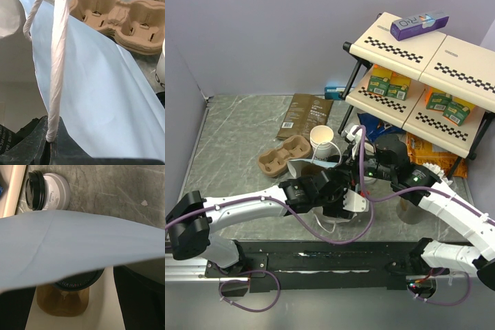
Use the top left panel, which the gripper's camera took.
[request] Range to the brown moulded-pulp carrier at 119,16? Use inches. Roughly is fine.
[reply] 17 inches
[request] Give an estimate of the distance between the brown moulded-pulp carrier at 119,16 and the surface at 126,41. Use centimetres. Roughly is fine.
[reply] 6 centimetres
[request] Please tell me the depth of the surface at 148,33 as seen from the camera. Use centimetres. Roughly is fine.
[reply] 45 centimetres
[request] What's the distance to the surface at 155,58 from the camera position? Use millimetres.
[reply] 451 millimetres
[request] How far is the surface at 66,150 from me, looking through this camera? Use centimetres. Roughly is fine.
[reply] 8 centimetres
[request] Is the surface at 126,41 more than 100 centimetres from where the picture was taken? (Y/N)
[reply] N
